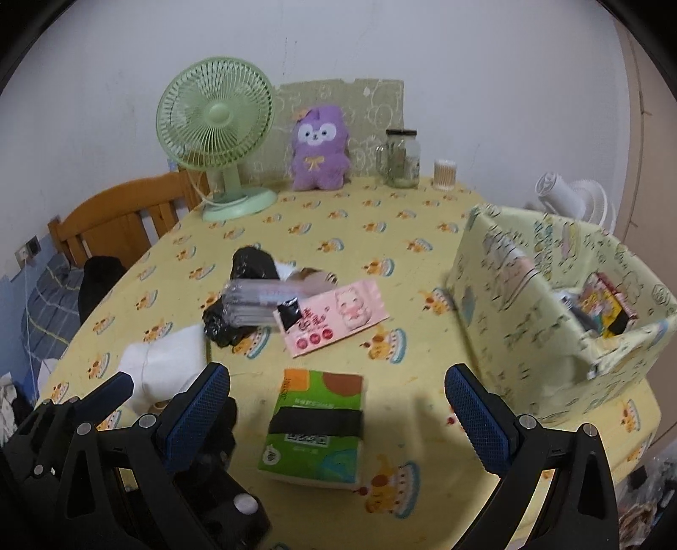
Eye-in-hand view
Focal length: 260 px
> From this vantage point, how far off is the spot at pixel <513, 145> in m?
0.556 m
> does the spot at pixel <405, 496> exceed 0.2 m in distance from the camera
no
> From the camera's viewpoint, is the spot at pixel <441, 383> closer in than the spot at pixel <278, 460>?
no
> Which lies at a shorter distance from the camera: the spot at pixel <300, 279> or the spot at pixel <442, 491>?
the spot at pixel <442, 491>
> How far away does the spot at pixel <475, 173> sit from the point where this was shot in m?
0.629 m
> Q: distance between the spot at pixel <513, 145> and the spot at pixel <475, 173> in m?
0.172 m
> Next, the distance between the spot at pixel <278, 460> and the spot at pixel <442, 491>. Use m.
0.097 m
